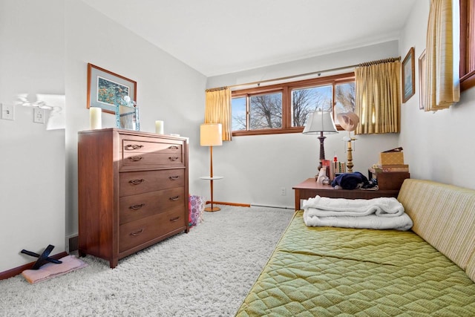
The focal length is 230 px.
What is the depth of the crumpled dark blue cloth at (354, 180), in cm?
189.1
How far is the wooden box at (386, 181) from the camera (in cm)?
183.0
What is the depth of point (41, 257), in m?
1.704
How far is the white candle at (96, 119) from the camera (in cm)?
198.1
